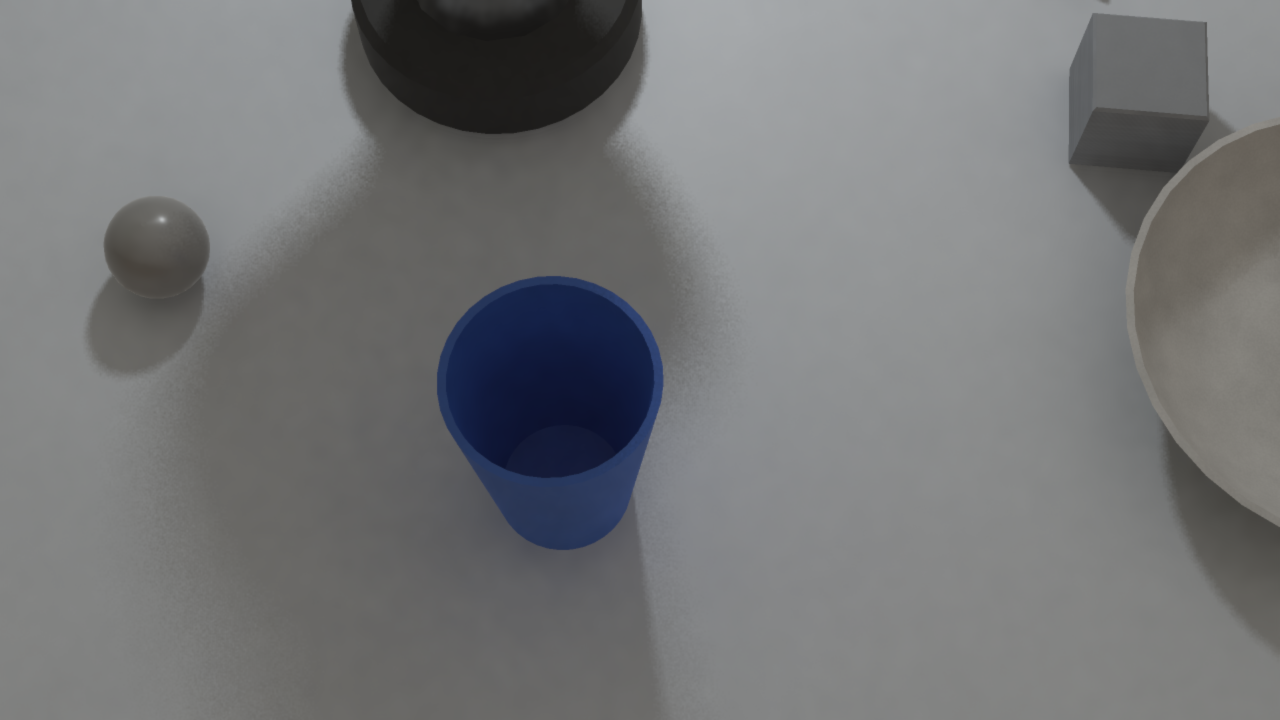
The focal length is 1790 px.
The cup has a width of 7 cm.
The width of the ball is 4 cm.
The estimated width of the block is 6 cm.
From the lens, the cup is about 66 cm away.
